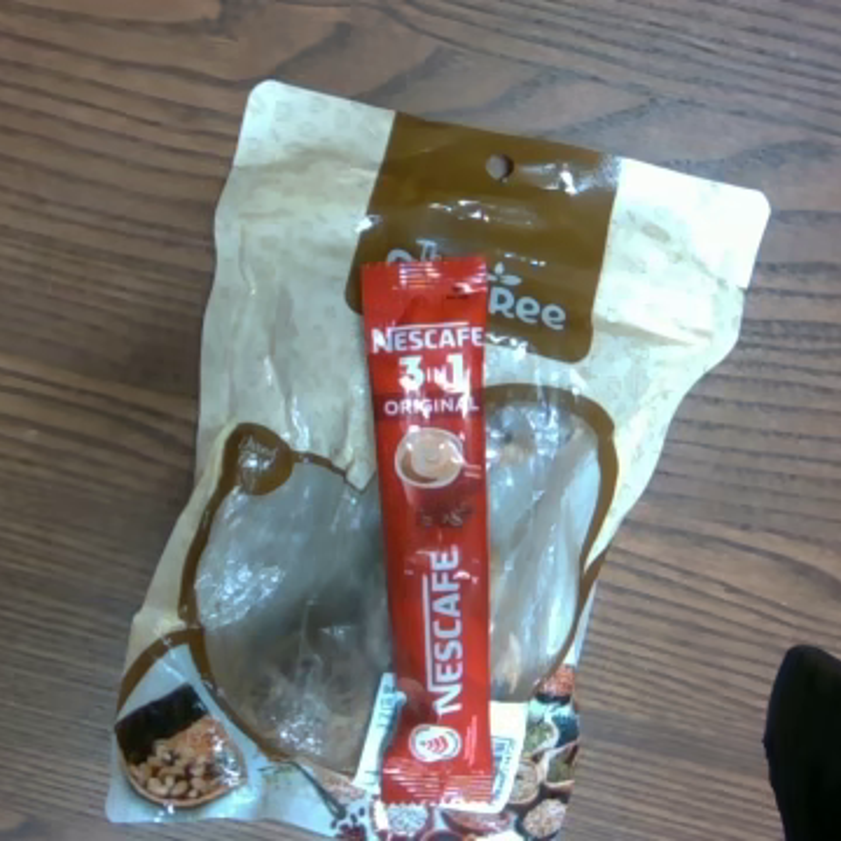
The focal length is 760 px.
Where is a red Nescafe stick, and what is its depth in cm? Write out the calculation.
Pixel: (421, 295)
Endpoints: (384, 531), (484, 530)
Size in pixels = sqrt((484 - 384)**2 + (531 - 530)**2) = 100 px
True size ~ 2.7 cm
Distance from the camera = focal length * true size / size in pixels = 760 * 2.7 / 100 = 20.5 cm
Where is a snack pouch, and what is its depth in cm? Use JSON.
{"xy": [260, 699], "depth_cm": 22.7}
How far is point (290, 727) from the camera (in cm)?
22.6
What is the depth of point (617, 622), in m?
0.248
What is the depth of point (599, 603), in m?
0.247
